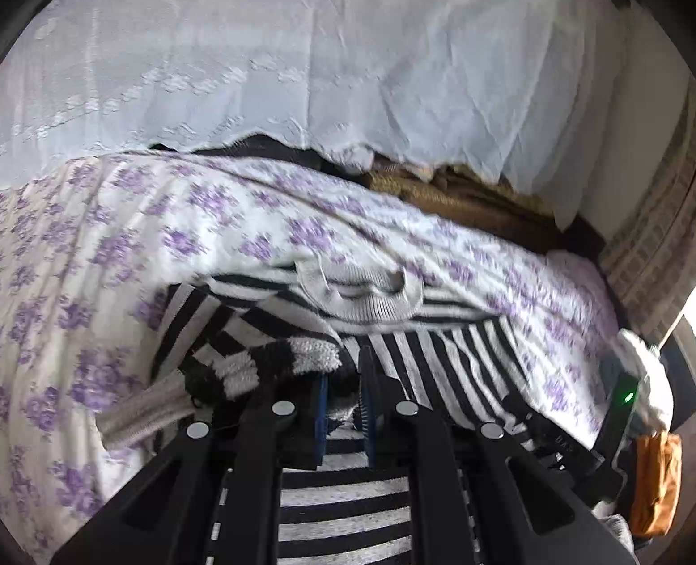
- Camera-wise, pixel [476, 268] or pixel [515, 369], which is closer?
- Pixel [515, 369] is closest.
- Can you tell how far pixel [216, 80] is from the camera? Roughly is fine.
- 0.37 m, roughly.
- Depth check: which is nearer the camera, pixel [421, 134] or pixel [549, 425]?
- Pixel [549, 425] is nearer.
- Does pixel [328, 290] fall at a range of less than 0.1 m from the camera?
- nope
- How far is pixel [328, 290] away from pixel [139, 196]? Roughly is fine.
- It comes to 0.30 m.
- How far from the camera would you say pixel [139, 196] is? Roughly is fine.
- Pixel [139, 196] sits about 0.29 m away.
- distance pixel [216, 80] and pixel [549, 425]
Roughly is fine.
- Around 0.69 m, point to point.
